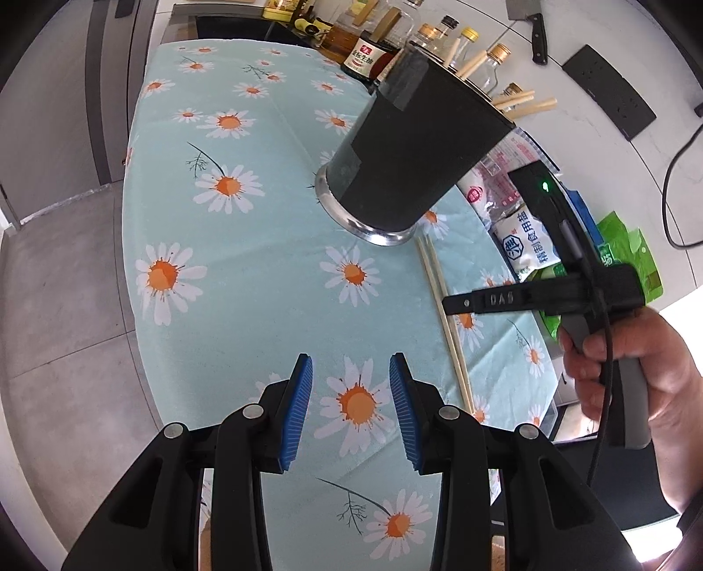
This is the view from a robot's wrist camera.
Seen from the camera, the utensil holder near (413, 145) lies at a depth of 6.7 inches.
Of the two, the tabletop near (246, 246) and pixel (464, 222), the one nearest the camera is the tabletop near (246, 246).
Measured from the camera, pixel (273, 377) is 6.3 inches away.
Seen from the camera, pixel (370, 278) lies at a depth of 9.1 inches.
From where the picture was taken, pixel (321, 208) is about 9.4 inches away.
